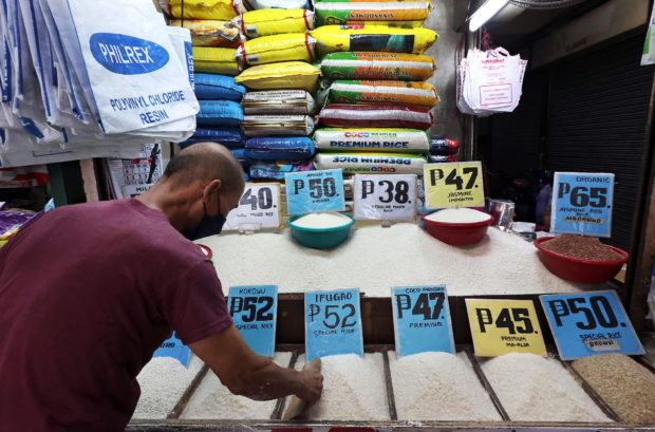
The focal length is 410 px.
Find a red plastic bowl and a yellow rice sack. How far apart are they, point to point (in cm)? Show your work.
Red plastic bowl: at (579, 265), depth ≈ 143.5 cm
Yellow rice sack: at (372, 39), depth ≈ 225.5 cm
Gap in the image plane ≈ 131.0 cm
Depth gap = 225.5 - 143.5 = 82.0 cm
Total distance = √(gap in the image plane² + depth gap²) = √(131.0² + 82.0²) = 154.5 cm
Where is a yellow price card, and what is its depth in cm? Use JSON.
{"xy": [504, 327], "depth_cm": 140.6}
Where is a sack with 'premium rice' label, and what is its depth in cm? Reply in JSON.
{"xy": [372, 139], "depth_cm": 227.5}
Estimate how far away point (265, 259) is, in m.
1.65
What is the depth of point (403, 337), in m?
1.41
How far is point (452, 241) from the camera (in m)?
1.66
